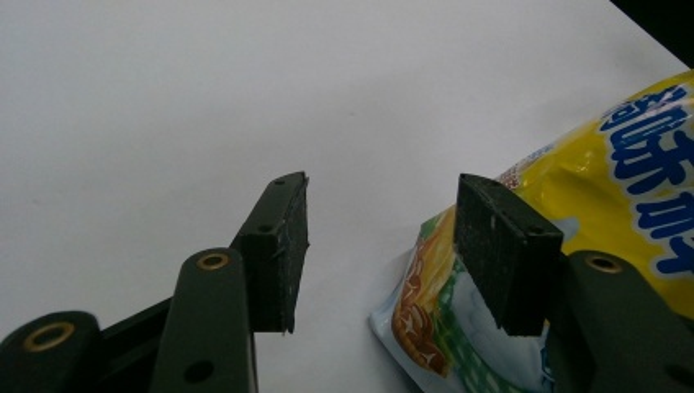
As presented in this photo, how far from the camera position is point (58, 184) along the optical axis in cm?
15.5

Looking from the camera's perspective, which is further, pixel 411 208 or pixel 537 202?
pixel 411 208

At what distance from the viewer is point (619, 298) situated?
2.34 inches

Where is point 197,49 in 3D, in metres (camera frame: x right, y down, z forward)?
(-0.093, -0.091, 0.219)

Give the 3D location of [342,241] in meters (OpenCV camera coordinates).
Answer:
(-0.002, 0.023, 0.185)

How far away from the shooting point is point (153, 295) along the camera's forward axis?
14.5 cm

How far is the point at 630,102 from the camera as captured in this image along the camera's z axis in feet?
0.367

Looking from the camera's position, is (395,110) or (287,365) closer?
(287,365)

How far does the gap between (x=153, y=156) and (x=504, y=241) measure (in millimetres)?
166

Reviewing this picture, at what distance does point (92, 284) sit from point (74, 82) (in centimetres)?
10.9

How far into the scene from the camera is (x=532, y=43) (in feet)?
1.204

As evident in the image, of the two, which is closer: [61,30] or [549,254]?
[549,254]

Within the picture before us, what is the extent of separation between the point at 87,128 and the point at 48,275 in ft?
0.241

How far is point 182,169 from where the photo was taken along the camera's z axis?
177 millimetres

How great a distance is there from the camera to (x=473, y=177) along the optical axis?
0.101 metres

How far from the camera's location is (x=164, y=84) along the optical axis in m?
0.199

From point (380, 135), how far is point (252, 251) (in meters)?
0.171
